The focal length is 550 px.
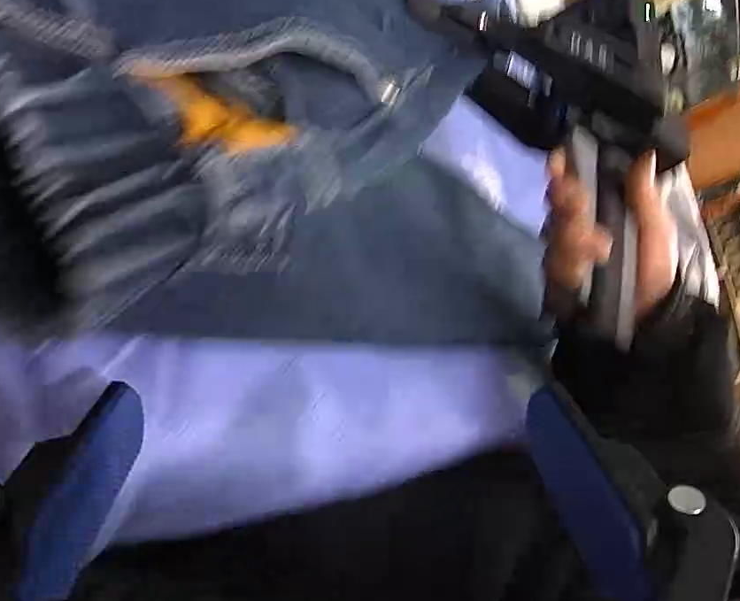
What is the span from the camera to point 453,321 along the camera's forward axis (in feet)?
1.096

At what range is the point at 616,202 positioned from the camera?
293 millimetres

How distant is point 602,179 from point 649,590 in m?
0.269

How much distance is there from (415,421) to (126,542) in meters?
0.164

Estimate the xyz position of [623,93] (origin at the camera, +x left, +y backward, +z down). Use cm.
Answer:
(-13.7, -25.2, -10.5)

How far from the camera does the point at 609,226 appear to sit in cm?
29.1

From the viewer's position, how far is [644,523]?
7.4 cm

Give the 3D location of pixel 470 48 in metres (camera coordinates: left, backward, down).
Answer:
(-0.059, -0.280, -0.140)

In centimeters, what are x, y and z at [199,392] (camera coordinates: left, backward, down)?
(5.6, -17.3, 3.1)

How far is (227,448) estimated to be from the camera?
17.7cm

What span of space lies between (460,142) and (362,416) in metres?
0.321

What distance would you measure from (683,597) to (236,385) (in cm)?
15.8

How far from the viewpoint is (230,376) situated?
0.186 m

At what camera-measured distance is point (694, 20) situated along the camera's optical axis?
157.2 centimetres

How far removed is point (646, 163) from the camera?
0.287 meters

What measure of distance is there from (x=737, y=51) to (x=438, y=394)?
2.173m

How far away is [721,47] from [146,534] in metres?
2.315

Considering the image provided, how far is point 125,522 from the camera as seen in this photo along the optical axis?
0.465ft
